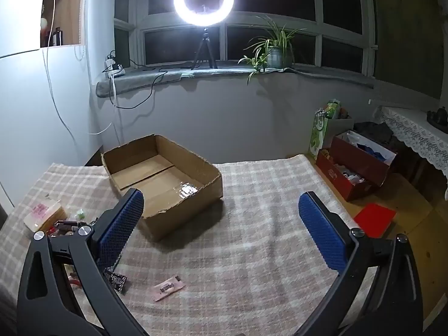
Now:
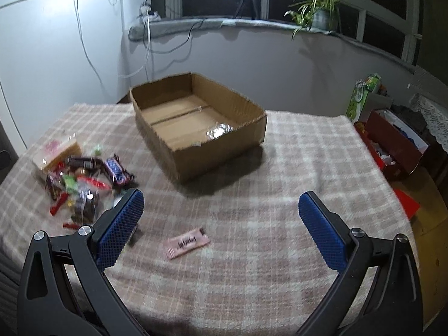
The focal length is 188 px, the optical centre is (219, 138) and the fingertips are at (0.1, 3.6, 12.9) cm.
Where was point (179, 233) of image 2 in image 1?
[160, 282]
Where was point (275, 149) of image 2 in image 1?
[234, 201]
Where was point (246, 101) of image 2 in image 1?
[204, 162]
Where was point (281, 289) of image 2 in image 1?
[249, 316]
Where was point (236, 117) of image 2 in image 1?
[197, 176]
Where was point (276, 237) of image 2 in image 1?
[239, 277]
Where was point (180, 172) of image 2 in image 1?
[153, 233]
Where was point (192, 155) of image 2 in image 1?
[160, 219]
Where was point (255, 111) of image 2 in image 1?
[211, 171]
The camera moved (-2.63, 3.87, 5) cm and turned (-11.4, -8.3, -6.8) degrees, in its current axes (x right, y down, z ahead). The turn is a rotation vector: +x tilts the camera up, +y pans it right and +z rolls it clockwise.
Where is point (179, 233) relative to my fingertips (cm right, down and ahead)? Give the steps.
Same point in image 1: (160, 282)
Lens distortion: too large to triangulate
Estimated depth ≈ 19.0 cm
Right of the camera ≈ -4.6 cm
Down from the camera ≈ 10.9 cm
From the fingertips = (right, down, depth) - fingertips = (-4.6, 10.9, 19.0) - (0.1, 3.6, 12.9) = (-4.7, 7.3, 6.1) cm
Would closing now pinch that exact spot? no
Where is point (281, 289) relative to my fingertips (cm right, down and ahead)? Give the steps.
Same point in image 1: (249, 316)
Lens distortion: too large to triangulate
Estimated depth ≈ 13.5 cm
Right of the camera ≈ 6.3 cm
Down from the camera ≈ 15.3 cm
From the fingertips = (right, down, depth) - fingertips = (6.3, 15.3, 13.5) - (0.1, 3.6, 12.9) = (6.2, 11.7, 0.6) cm
Would closing now pinch that exact spot? no
